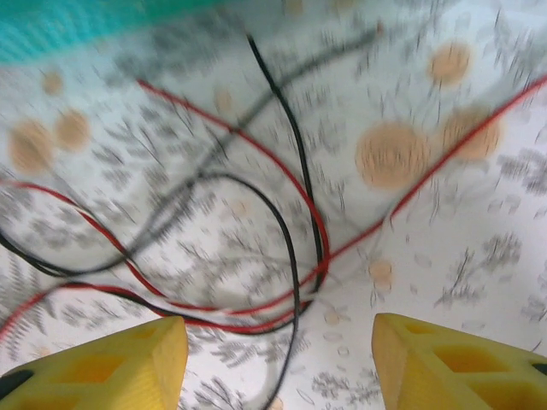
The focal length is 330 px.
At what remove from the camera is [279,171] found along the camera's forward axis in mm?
204

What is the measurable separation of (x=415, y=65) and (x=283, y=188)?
0.328 ft

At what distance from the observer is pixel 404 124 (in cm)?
18.3

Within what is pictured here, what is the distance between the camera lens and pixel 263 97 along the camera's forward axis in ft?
0.662

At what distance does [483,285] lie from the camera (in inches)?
7.17

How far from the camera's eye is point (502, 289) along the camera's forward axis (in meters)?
0.180

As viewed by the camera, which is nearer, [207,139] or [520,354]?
[520,354]

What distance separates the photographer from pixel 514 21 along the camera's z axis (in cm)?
16.5

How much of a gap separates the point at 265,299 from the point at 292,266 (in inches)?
1.19

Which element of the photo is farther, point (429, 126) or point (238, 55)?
point (238, 55)

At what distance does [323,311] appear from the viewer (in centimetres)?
20.7

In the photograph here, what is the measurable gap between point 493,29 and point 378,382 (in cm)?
20.7

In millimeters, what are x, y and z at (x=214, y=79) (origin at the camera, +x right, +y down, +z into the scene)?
(-38, -78, 208)

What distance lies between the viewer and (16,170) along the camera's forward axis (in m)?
0.257

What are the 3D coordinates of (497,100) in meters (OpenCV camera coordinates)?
(0.115, -0.054, 0.171)

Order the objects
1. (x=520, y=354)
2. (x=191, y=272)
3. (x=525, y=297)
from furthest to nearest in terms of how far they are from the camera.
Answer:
(x=191, y=272), (x=525, y=297), (x=520, y=354)

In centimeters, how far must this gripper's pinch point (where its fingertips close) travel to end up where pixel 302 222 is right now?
11.5

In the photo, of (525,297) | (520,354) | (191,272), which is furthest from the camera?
(191,272)

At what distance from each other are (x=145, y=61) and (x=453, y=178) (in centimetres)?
20.3

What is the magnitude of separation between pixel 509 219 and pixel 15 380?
20.8 centimetres

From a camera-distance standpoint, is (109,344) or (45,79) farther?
(45,79)

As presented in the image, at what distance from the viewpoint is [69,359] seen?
6.8cm

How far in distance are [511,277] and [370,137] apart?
0.107 m

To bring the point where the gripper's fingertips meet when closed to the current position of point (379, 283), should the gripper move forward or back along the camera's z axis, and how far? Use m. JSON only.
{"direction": "forward", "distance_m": 0.103}

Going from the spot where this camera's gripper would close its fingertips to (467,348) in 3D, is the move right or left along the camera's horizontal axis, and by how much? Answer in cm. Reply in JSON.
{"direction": "right", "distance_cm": 4.0}

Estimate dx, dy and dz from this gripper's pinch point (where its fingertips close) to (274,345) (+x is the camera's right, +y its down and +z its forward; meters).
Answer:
(-0.002, 0.056, 0.124)

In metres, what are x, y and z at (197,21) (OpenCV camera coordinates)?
(-0.049, -0.114, 0.207)
